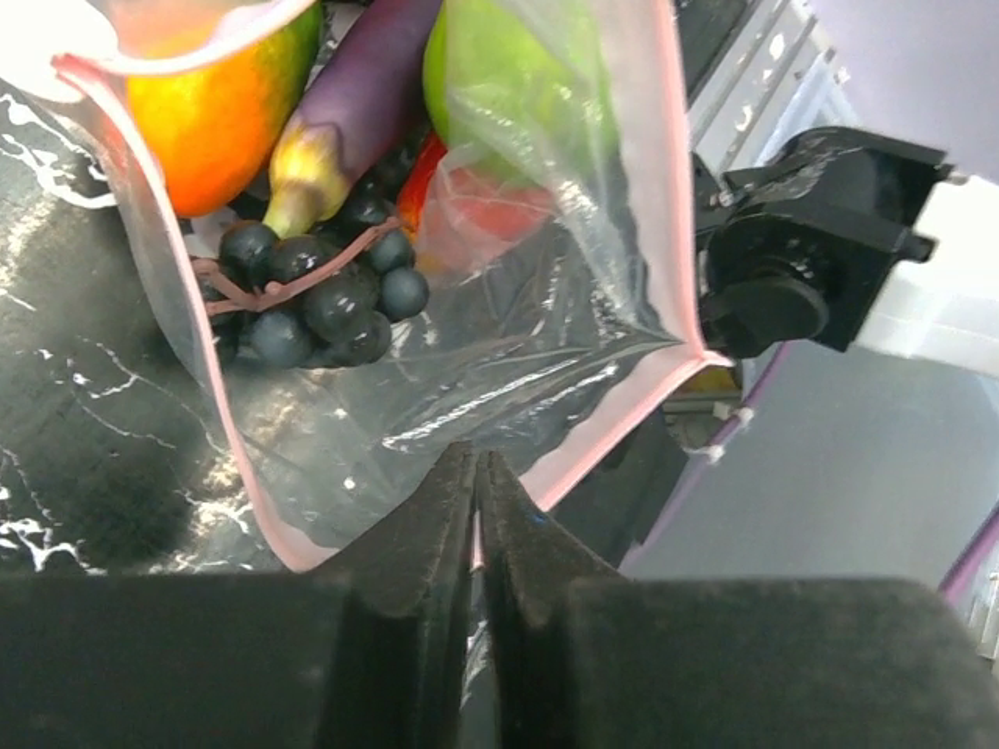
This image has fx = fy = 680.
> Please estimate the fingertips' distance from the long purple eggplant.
14.6 centimeters
